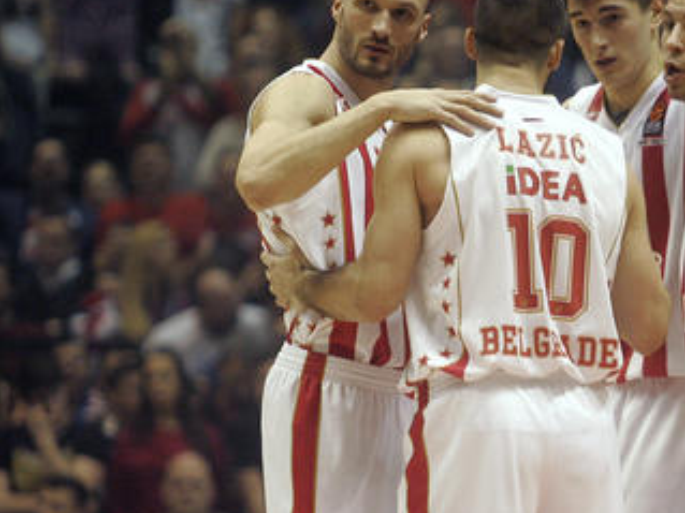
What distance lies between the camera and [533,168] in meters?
8.77

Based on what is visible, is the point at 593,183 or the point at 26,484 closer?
the point at 593,183

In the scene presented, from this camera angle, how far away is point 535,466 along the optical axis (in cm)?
866

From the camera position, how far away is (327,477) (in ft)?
31.3

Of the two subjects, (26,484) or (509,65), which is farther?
(26,484)

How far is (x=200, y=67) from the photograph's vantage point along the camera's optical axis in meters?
23.8

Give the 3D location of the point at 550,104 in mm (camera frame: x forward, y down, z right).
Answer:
(9039, -396, 541)

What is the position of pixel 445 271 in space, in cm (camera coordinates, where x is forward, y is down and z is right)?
(882, 4, 26)

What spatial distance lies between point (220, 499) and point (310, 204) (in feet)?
28.8

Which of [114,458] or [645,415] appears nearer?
[645,415]

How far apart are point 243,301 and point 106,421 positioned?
230cm

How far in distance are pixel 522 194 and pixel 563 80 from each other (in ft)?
42.8

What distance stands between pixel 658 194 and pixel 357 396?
1.38m

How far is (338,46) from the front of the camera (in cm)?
1003

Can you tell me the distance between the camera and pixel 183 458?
1736 centimetres

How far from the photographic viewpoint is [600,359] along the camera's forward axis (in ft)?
29.4

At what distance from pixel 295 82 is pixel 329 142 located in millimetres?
915

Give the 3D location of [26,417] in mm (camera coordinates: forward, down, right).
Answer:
(18264, 842, -1650)

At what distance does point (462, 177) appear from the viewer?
343 inches

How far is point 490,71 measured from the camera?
29.8ft

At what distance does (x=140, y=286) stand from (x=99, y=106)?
8.85 feet
